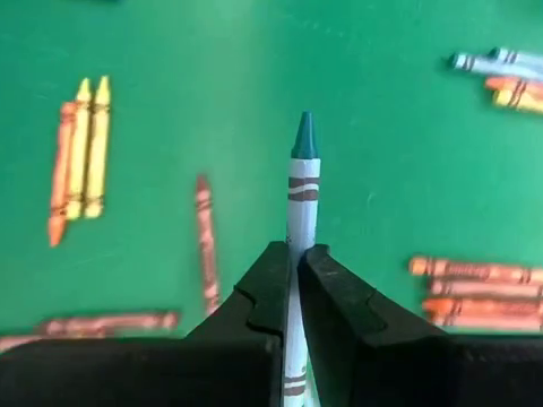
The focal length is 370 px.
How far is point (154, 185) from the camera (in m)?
0.241
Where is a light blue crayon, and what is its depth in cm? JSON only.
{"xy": [467, 62], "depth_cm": 23.8}
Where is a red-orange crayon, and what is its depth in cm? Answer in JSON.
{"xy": [440, 267], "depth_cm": 22.9}
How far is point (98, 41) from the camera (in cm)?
24.8
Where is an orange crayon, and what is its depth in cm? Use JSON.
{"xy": [58, 204], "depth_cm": 23.4}
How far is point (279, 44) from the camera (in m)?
0.247
